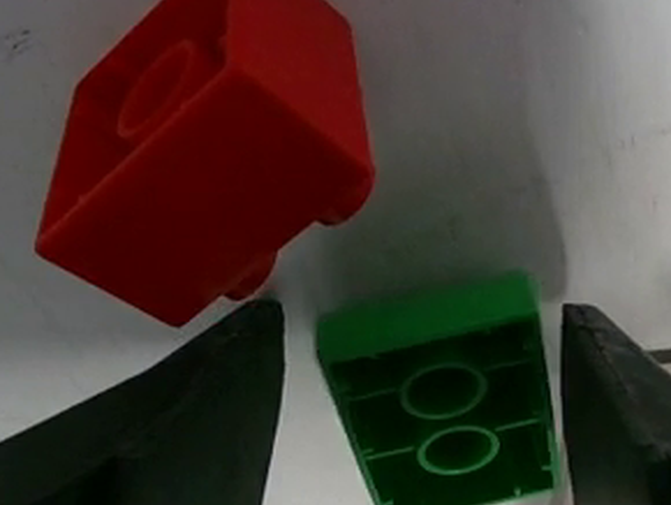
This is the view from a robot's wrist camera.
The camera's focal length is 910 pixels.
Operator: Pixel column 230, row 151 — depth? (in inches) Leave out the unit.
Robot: 3.6
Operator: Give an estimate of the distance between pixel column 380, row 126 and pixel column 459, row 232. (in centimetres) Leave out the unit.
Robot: 2.5
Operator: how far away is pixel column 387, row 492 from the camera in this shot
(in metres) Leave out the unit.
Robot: 0.156
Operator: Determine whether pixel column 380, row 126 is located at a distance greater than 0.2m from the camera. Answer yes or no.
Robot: No
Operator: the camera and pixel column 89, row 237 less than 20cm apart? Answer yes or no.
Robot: Yes
